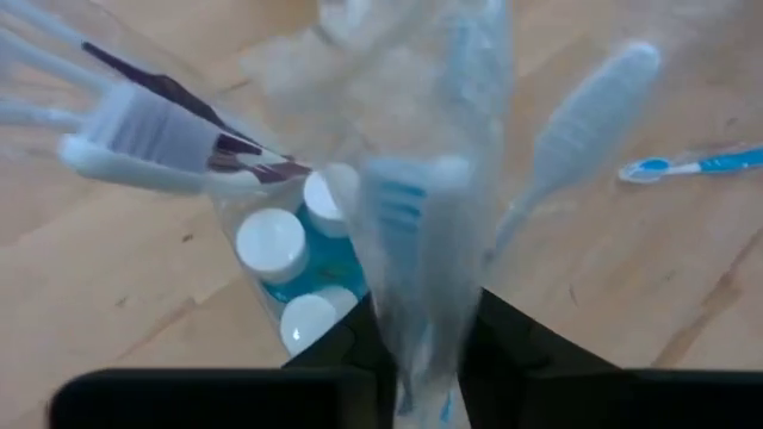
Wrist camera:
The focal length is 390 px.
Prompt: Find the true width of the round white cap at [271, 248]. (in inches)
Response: 1.0 inches

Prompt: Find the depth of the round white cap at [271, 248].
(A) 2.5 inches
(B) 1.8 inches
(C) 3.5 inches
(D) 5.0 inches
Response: (D)

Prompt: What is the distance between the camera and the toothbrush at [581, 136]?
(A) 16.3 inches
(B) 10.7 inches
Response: (B)

